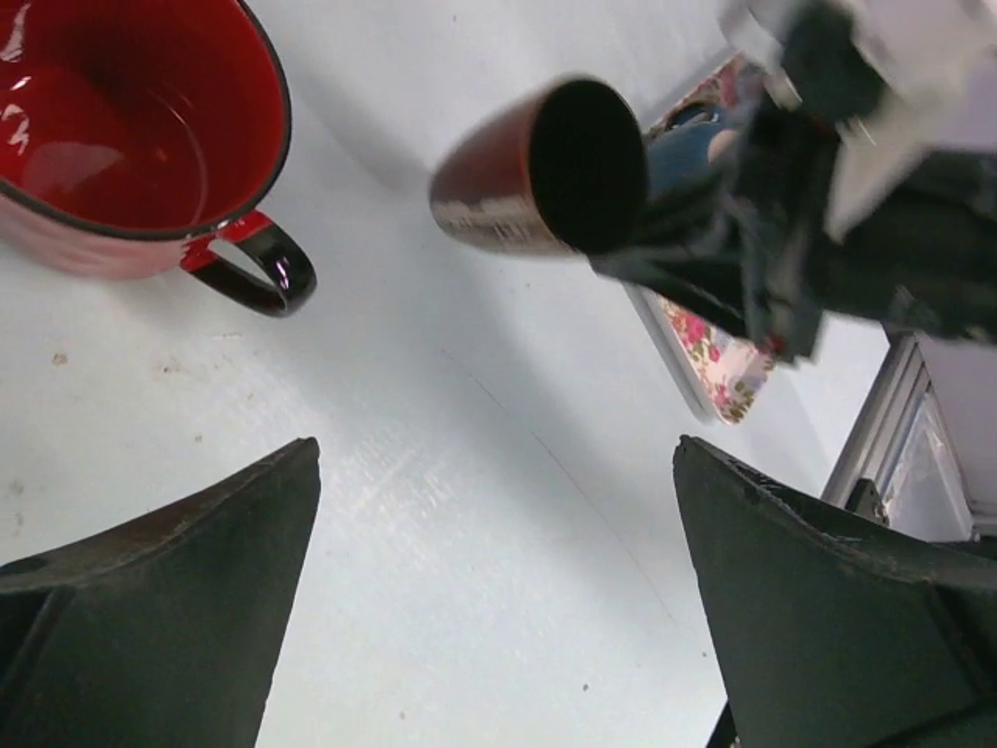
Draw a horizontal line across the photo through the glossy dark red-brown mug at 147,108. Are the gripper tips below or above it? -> below
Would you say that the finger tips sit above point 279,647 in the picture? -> yes
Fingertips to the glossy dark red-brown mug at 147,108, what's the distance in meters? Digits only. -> 0.193
